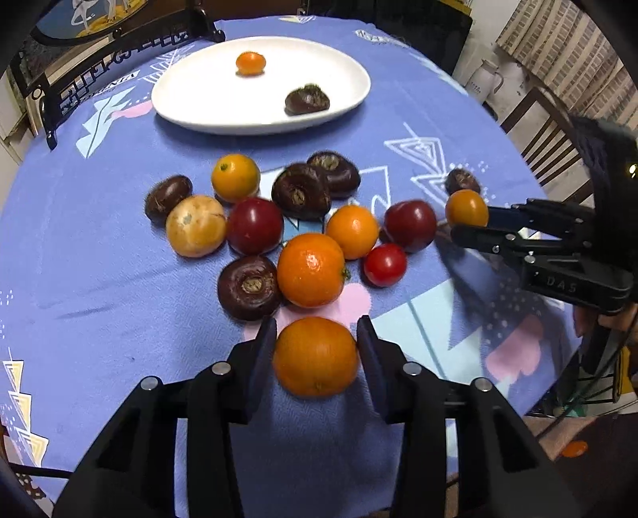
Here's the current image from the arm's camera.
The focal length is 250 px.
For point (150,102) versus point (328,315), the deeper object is point (150,102).
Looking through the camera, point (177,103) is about 0.20 metres away.
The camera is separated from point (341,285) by 0.14 metres.
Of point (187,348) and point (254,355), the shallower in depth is point (254,355).
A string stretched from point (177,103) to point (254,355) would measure 0.28 metres.
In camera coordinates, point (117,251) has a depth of 0.15 metres.
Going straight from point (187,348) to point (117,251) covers 0.10 metres.
